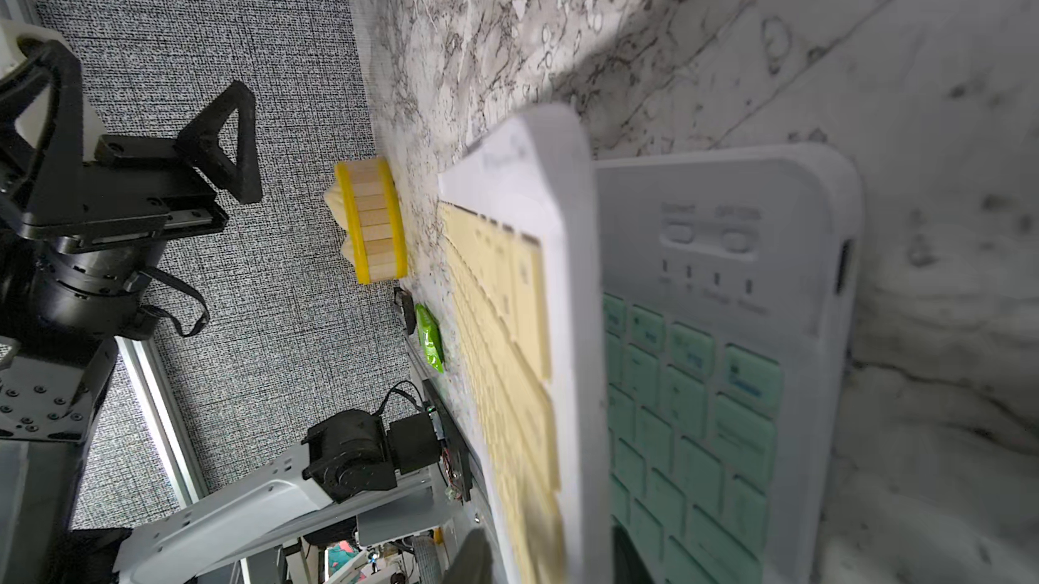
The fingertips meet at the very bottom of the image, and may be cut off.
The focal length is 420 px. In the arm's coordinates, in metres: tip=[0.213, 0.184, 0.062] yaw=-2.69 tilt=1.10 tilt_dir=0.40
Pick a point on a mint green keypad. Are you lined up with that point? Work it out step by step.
Mint green keypad: at (694, 390)
Going straight down, the gripper lands at: (711, 481)
Gap right in the image ≈ -0.011 m
Gap up in the image ≈ 0.022 m
Image right, in the arm's axes = (cos(yaw), sin(yaw)) = (cos(-2.69), sin(-2.69)) = (-0.900, -0.436)
Image up, in the arm's axes = (-sin(yaw), cos(yaw)) = (0.436, -0.900)
Move = gap right × image right + gap up × image up = -0.011 × (-0.900, -0.436) + 0.022 × (0.436, -0.900) = (0.019, -0.015) m
Target = tip + move = (0.213, 0.184) + (0.019, -0.015) = (0.232, 0.169) m
Length of the move = √(0.019² + (-0.015)²) = 0.024 m
Lined up (within 0.02 m)? 0.024 ≥ 0.02, so no
